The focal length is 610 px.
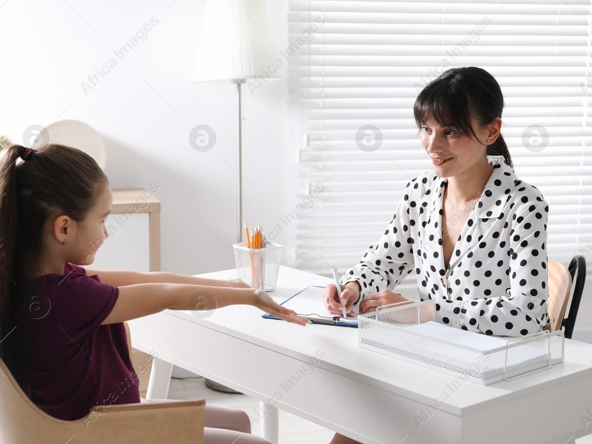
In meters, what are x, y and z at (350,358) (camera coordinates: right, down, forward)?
(0.11, 0.27, 1.21)

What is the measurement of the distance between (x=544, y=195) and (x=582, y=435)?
2.32m

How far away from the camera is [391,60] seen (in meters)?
3.03

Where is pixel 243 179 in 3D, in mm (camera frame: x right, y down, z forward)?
(-254, -209, 2973)

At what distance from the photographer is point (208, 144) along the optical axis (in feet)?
9.48

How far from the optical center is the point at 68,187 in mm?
1092

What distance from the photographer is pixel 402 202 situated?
6.05ft

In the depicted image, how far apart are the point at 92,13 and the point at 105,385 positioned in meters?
2.06

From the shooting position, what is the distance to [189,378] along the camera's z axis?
294 centimetres

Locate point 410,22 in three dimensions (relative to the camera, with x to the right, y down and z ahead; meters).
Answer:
(0.57, -0.98, 3.03)

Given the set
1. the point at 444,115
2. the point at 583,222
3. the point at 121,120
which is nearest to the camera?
the point at 444,115

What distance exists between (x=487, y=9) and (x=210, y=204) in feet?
5.61

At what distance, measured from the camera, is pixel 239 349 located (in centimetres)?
137

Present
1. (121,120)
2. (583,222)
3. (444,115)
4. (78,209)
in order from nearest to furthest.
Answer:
(78,209) < (444,115) < (121,120) < (583,222)

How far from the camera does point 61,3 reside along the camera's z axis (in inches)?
105

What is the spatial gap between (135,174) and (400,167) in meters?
1.31

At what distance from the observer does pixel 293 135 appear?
2979 millimetres

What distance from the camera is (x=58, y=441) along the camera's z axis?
1.02 meters

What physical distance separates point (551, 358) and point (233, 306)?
0.76 m

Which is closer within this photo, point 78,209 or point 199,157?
point 78,209

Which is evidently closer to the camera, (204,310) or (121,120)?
(204,310)

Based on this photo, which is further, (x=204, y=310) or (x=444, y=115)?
(x=444, y=115)

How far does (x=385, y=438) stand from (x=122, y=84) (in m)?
2.16
